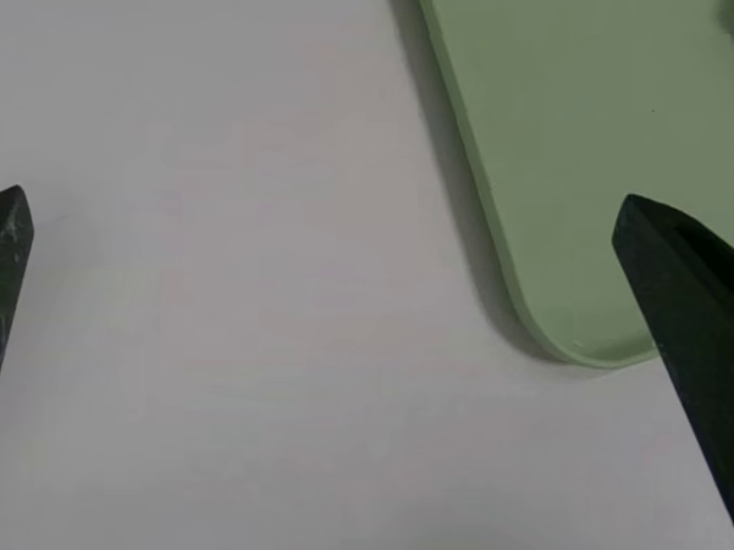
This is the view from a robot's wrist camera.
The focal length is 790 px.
**Checking: how far is the spot at pixel (414,462) from my camera right now?
A: 0.265 metres
B: 0.394 metres**
A

**Checking: how far is the spot at pixel (123,182) from my camera right now?
A: 0.122 metres
B: 0.243 metres**
B

**Checking: how far is the spot at pixel (458,188) from my camera right now?
A: 0.289 metres
B: 0.071 metres
C: 0.035 metres
D: 0.144 metres**
A

**Checking: how far is the spot at pixel (483,133) from my camera right now?
A: 0.293 metres
B: 0.065 metres
C: 0.137 metres**
A

**Checking: how far is the spot at pixel (127,282) from my camera right now?
A: 0.524 metres
B: 0.238 metres**
B

**Checking: how far is the spot at pixel (572,339) from my camera right now?
A: 0.082 metres
B: 0.155 metres
C: 0.293 metres**
C

**Can you tell how far the spot at pixel (656,517) is from the camera?
A: 0.552 metres
B: 0.297 metres**
B

